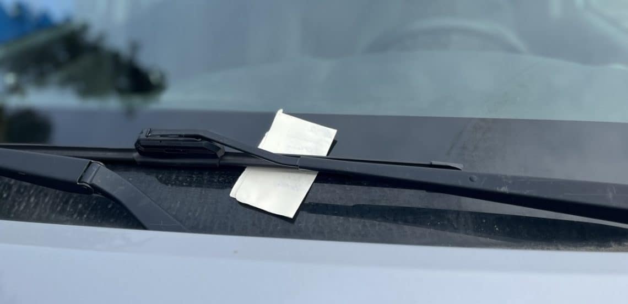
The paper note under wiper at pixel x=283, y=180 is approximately 71 millimetres in width.
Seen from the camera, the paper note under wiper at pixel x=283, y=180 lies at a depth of 733 millimetres.
